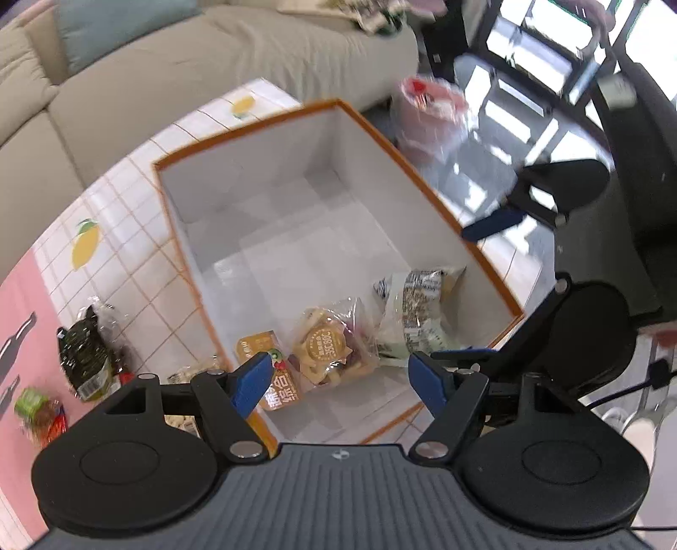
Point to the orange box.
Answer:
(271,427)

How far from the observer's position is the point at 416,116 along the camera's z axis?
2.626 feet

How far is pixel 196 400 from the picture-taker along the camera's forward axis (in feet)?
0.269

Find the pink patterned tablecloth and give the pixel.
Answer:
(17, 305)

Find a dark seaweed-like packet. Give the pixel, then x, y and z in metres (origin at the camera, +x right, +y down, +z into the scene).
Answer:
(87, 360), at (-0.259, 0.080, 0.239)

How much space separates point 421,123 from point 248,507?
3.094 feet

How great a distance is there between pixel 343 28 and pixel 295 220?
0.699 metres

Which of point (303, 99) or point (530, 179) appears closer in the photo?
point (530, 179)

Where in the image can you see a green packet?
[31,402]

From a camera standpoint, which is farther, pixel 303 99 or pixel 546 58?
pixel 546 58

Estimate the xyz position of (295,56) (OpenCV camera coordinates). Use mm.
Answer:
(-100, -515, 580)

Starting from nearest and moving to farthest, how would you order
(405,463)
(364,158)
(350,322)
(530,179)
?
(405,463)
(530,179)
(350,322)
(364,158)

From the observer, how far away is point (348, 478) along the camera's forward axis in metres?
0.052

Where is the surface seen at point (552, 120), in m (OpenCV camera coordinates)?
(1.386, -1.053, 1.505)

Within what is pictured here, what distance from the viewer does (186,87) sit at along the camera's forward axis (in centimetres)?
46.9

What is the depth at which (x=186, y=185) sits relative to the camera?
0.981 feet

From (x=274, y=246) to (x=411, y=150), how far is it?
2.385 ft

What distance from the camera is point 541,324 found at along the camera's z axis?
12.4cm

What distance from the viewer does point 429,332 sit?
0.258 m

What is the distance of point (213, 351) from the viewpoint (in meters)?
0.298

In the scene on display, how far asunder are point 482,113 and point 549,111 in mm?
471

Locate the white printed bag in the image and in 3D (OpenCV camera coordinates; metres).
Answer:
[413,313], at (0.062, 0.027, 0.262)
